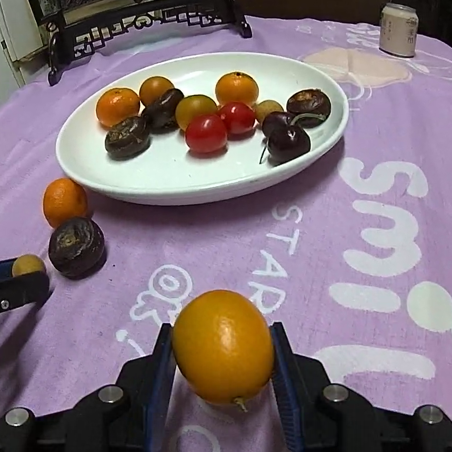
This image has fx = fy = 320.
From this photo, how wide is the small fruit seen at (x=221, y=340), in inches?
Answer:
About 1.3 inches.
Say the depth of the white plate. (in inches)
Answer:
Looks like 9.3 inches.
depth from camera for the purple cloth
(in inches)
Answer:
About 6.6 inches from the camera.
